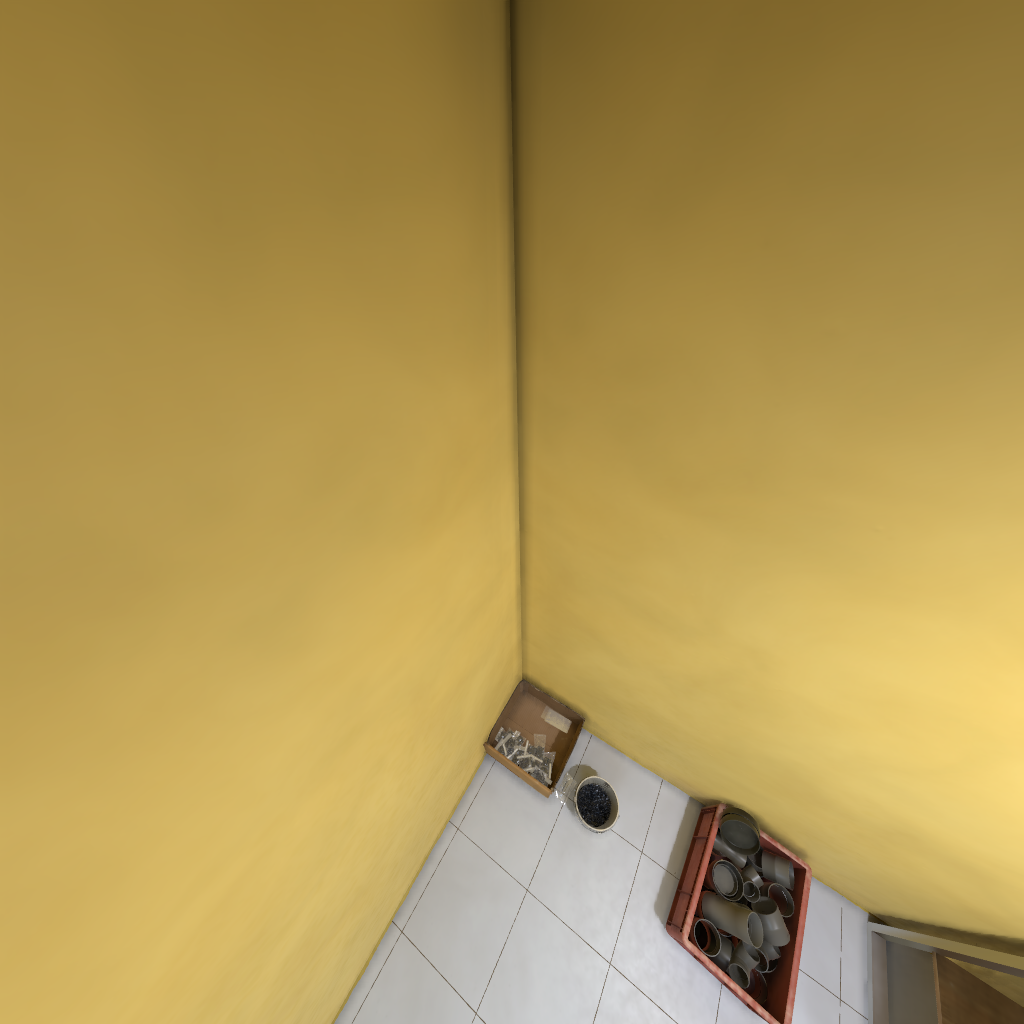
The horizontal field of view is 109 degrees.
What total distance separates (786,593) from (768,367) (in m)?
0.477

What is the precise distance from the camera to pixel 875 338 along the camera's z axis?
43.2cm

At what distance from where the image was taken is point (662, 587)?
3.056 feet

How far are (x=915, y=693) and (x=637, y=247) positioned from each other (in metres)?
0.990

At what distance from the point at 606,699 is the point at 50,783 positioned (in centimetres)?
166.9

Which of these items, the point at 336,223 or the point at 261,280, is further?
the point at 336,223

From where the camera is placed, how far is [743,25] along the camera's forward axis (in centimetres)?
34.4

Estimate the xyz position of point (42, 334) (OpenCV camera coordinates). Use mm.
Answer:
(-295, -111, 228)

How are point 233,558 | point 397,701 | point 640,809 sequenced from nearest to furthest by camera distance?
point 233,558 → point 397,701 → point 640,809

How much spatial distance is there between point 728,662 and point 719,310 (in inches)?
35.20

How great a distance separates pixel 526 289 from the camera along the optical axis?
620mm

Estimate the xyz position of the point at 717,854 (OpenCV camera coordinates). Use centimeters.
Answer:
(94.5, 157.4, 167.0)

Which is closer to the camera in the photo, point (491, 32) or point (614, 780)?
point (491, 32)

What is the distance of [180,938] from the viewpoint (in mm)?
536

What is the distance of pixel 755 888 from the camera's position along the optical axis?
1.517 metres

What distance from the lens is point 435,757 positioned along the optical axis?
4.167 feet

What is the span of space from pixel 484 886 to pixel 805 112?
8.297 feet

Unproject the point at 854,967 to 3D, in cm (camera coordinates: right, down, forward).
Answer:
(140.5, 186.8, 148.9)

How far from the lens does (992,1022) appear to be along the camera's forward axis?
1218mm

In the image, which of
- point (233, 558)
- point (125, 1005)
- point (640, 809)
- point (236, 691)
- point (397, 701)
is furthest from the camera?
point (640, 809)

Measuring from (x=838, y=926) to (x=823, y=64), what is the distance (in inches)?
108.50

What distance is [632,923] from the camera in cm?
158.6

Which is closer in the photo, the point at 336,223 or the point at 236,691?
the point at 336,223
